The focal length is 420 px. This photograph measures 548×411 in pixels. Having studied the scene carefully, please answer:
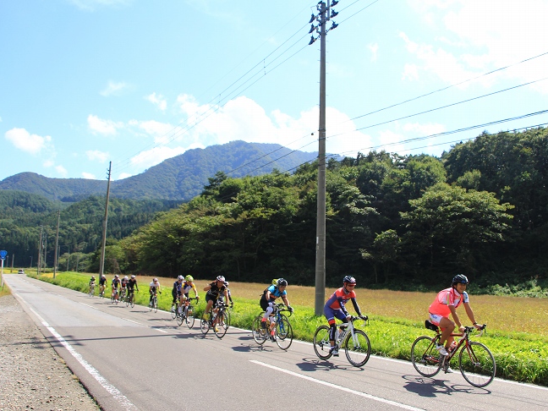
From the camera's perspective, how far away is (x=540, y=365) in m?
7.52

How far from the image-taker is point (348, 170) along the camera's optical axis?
67.4m

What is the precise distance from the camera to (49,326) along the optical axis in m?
14.3

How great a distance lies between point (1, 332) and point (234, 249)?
170 feet

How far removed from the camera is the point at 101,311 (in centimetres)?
2103

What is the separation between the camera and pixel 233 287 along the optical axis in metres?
41.5

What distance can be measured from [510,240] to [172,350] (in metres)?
45.5

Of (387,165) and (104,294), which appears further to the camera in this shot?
(387,165)

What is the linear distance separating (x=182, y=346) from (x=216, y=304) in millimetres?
2301

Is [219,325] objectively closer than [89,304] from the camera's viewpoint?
Yes

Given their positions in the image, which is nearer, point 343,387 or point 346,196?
point 343,387

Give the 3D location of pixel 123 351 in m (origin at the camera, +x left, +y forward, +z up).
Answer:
(3.55, 10.02, -3.46)

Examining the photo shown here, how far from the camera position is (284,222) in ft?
202

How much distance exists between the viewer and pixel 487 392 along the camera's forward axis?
6765 millimetres

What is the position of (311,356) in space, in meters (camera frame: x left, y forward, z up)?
(-0.89, 9.81, -3.55)

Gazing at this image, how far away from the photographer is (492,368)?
7.34 metres

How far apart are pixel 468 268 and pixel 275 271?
25.3 metres

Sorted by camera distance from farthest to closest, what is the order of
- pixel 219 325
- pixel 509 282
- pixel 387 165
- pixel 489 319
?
pixel 387 165
pixel 509 282
pixel 489 319
pixel 219 325

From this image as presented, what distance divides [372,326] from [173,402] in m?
7.98

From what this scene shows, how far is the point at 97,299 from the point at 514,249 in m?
44.8

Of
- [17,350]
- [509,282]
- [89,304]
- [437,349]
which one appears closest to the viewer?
[437,349]

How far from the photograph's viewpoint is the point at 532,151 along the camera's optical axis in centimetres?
5049

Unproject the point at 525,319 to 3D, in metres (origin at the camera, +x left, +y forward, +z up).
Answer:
(-10.81, 17.67, -4.89)
